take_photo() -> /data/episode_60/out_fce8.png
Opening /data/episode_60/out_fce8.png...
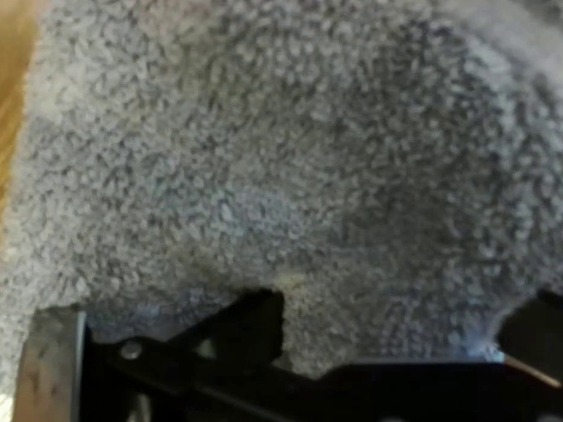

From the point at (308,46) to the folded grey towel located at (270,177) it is 0.03 meters.
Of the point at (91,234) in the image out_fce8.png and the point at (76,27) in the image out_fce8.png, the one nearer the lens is the point at (76,27) in the image out_fce8.png.
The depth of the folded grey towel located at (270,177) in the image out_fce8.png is 0.11 meters.
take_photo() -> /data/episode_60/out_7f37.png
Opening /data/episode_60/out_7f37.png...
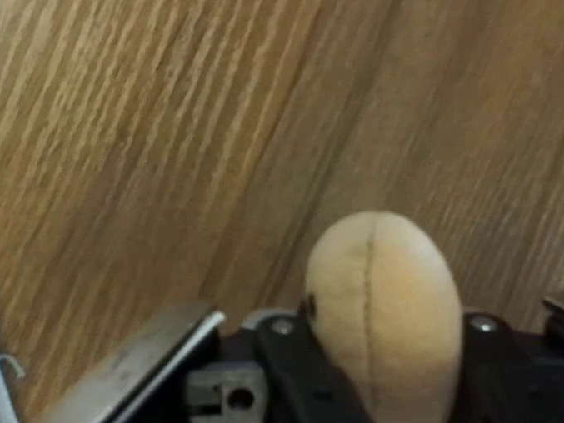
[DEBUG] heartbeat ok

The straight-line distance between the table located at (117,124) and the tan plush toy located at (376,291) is 0.09 meters.
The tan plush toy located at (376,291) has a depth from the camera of 0.13 meters.
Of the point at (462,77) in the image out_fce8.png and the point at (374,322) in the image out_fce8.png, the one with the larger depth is the point at (374,322) in the image out_fce8.png.
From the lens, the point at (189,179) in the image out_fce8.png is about 0.11 meters away.
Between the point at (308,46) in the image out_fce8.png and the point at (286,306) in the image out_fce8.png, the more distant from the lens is the point at (286,306) in the image out_fce8.png.
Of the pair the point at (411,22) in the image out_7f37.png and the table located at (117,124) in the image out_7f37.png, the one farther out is the point at (411,22) in the image out_7f37.png.
